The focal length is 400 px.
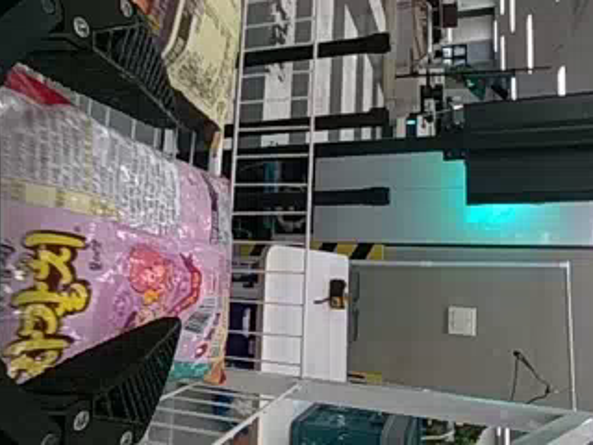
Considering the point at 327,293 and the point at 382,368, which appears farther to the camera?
the point at 382,368

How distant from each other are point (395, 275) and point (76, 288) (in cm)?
184.1

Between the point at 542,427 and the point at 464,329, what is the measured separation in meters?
1.677

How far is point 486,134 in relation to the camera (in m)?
1.125

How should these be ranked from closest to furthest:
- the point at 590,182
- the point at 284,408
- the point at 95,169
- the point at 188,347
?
the point at 95,169 < the point at 188,347 < the point at 284,408 < the point at 590,182

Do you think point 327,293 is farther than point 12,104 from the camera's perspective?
Yes

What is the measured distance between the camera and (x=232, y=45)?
30.9 centimetres

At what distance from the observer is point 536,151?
110.2cm

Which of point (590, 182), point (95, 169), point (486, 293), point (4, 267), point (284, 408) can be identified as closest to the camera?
point (4, 267)

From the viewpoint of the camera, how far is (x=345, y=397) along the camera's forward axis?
0.323 meters

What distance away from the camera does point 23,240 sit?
0.573 ft

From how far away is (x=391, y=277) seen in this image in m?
1.926

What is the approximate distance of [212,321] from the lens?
0.951 feet

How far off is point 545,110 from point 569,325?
3.308 feet

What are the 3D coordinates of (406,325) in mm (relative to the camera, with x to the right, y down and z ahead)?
(526, 488, 1867)

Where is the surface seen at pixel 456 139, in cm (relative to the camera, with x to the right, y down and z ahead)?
(47.8, -24.6, 115.3)

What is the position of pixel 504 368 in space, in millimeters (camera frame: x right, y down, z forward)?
(919, 642, 1683)

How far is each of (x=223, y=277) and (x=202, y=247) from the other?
35 millimetres

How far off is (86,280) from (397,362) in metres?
1.875

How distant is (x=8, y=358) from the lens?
0.167m

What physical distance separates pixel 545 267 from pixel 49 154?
192.8 centimetres

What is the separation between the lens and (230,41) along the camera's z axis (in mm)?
306
